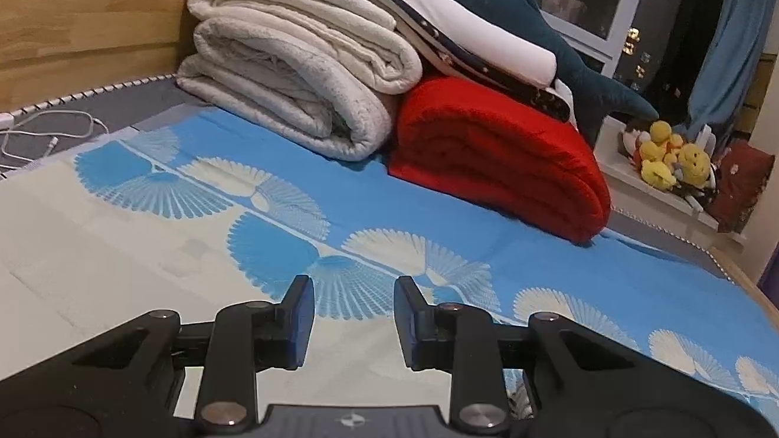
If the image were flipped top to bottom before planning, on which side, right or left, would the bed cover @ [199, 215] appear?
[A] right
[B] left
B
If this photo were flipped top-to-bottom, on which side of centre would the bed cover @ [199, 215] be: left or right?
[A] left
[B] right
A
